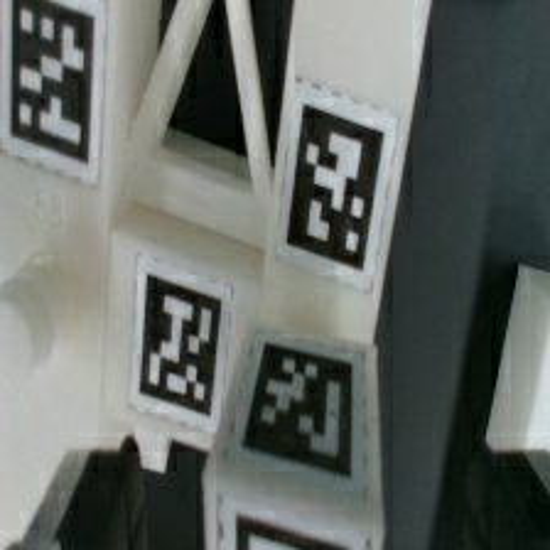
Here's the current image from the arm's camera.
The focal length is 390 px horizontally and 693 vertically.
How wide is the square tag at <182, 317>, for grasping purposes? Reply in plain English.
The span of the square tag at <182, 317> from edge to edge is 2.4 centimetres.
